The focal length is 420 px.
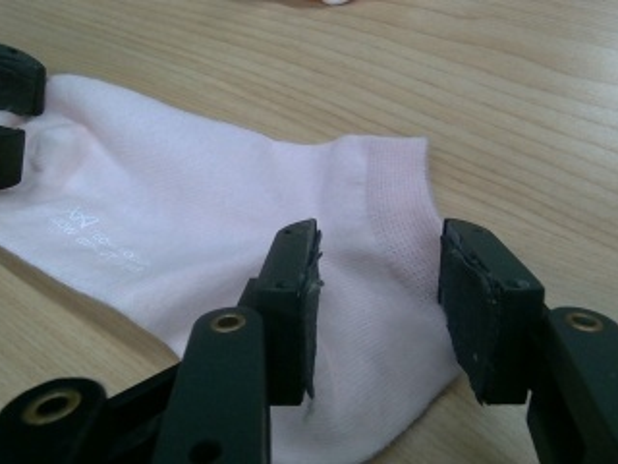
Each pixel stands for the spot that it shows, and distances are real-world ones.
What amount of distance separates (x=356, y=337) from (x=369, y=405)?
21 millimetres

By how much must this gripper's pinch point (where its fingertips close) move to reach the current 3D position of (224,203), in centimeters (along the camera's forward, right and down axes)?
(1.0, -4.2, -1.4)

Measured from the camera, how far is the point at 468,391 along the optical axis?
0.098 m

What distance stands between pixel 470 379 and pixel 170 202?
95 millimetres

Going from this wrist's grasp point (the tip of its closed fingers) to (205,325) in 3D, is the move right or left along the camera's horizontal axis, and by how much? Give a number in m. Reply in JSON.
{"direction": "left", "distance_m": 0.035}

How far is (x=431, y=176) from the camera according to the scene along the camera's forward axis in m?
0.131

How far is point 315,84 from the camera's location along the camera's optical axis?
0.533 ft

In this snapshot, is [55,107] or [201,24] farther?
[201,24]

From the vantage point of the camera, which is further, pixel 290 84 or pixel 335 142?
pixel 290 84

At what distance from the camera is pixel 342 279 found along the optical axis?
9.7 centimetres

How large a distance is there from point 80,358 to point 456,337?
0.336ft

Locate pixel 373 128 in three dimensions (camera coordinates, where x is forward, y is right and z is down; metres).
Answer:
(0.146, 0.023, -0.036)

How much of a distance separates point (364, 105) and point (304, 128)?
24 mm

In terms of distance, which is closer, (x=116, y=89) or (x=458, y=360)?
(x=458, y=360)

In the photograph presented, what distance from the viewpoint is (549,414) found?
0.063m

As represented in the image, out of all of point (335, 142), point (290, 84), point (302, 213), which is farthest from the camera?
point (290, 84)

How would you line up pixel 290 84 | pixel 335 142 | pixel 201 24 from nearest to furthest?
pixel 335 142 < pixel 290 84 < pixel 201 24

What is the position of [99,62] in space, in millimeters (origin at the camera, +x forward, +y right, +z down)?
(194, -92, -75)

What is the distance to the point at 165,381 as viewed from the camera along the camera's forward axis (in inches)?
2.65

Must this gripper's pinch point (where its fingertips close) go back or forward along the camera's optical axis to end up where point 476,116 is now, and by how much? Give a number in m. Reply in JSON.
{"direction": "forward", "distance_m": 0.029}

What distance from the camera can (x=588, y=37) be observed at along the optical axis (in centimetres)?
14.9

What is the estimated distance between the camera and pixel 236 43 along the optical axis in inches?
7.25

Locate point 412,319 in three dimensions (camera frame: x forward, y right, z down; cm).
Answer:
(9.0, 2.3, 1.9)

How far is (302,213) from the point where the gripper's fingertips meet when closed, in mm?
24

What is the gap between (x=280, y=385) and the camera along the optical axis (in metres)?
0.073

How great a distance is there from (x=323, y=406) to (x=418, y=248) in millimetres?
40

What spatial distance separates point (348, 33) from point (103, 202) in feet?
0.378
